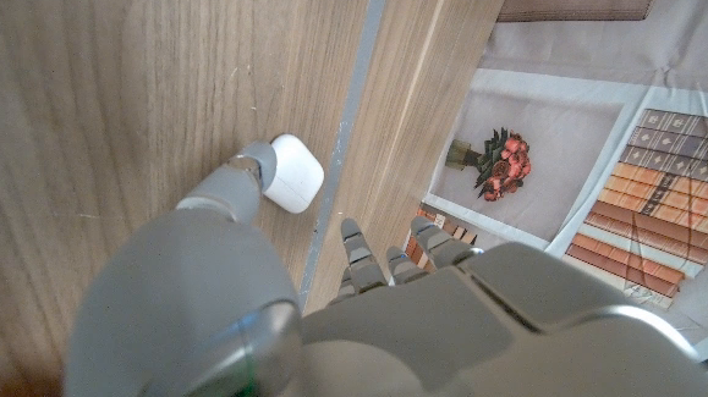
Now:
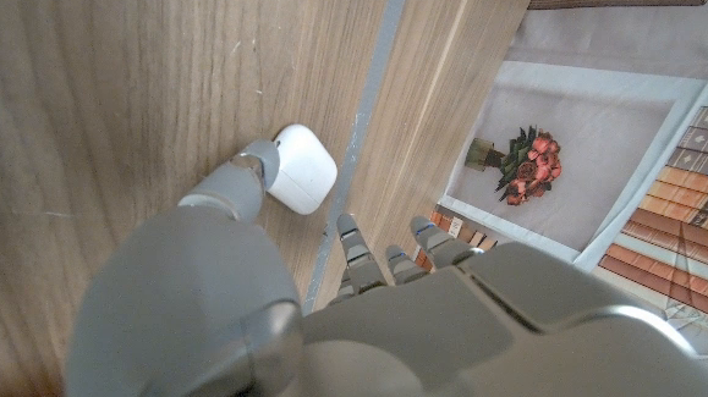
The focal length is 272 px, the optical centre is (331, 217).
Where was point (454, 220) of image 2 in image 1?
[437, 217]
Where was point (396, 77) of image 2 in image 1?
[375, 89]
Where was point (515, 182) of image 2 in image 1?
[491, 180]
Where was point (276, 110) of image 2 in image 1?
[269, 122]
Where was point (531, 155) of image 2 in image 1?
[504, 155]
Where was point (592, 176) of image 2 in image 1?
[557, 172]
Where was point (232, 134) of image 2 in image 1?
[231, 145]
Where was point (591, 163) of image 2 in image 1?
[556, 160]
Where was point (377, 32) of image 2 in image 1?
[355, 51]
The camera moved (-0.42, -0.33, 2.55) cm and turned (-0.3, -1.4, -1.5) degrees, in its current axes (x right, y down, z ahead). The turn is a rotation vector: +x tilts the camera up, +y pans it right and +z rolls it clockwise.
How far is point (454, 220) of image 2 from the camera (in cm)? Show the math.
Match in image 1: (437, 217)
Lens distortion: small
Without the rotation = (437, 217) rotated by (0.3, 1.4, 1.5) degrees = (445, 218)
Disparity in x = 445 - 454 = -9 px, too small to triangulate
Depth by eye ≈ 44.8 cm
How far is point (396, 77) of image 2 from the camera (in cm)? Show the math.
Match in image 1: (375, 89)
Lens distortion: small, but non-square pixels can throw off triangulation
Depth by eye ≈ 22.5 cm
